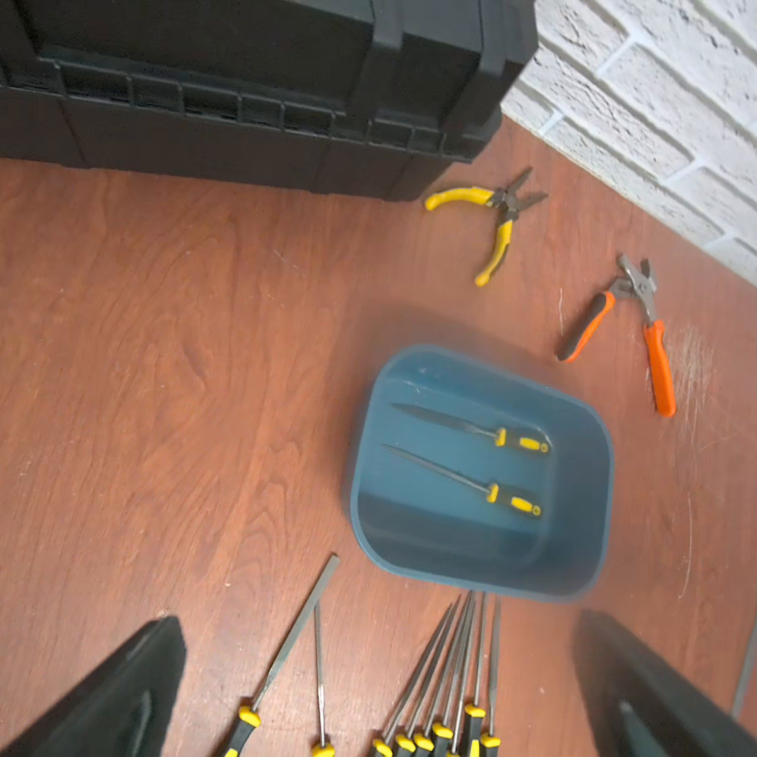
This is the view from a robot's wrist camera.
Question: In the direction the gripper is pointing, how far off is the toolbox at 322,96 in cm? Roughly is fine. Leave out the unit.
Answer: 26

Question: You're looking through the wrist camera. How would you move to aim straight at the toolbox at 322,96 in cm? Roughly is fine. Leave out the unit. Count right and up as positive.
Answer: (-4, 12)

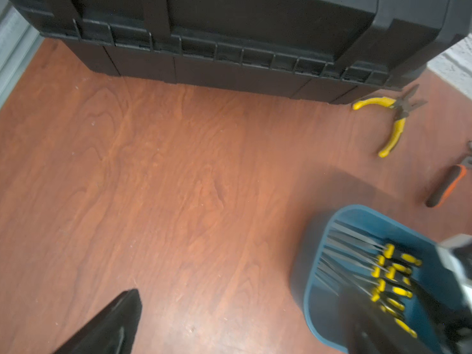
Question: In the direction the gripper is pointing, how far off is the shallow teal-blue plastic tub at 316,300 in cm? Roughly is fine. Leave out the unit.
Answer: 14

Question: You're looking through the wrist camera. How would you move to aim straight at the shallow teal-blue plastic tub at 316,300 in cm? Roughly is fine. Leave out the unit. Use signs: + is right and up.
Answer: (11, -21)

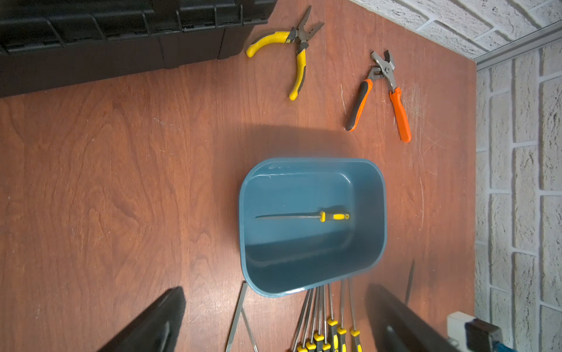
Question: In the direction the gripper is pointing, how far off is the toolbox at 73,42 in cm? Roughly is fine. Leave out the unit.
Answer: 11

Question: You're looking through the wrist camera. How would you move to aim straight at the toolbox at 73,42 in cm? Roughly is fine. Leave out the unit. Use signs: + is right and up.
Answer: (-15, 11)

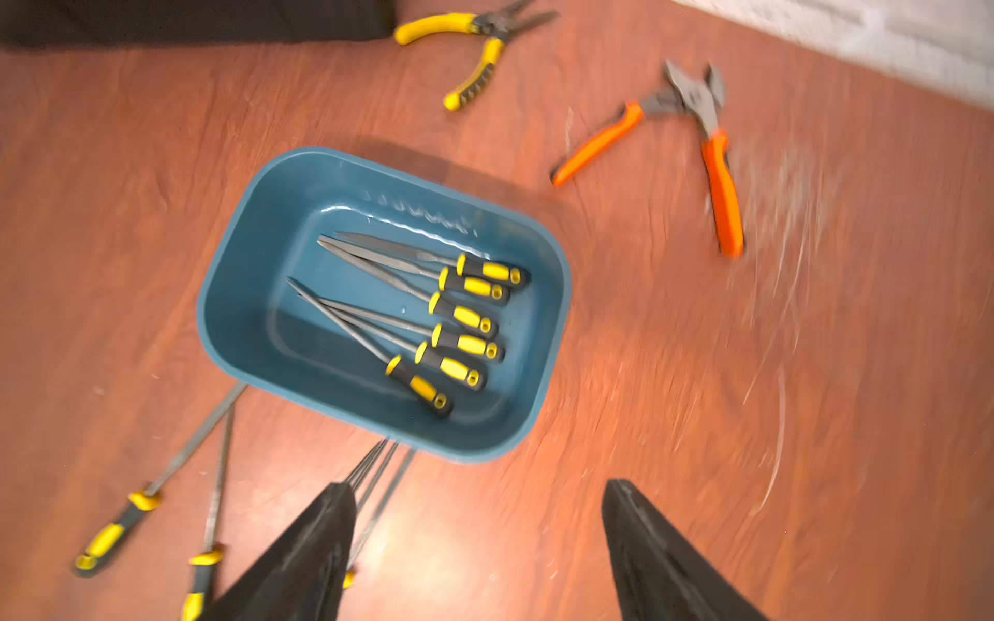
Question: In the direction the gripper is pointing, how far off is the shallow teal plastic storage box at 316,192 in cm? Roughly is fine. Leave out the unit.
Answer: 24

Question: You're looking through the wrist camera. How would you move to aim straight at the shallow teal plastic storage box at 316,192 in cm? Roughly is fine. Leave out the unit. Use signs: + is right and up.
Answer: (-14, 4)

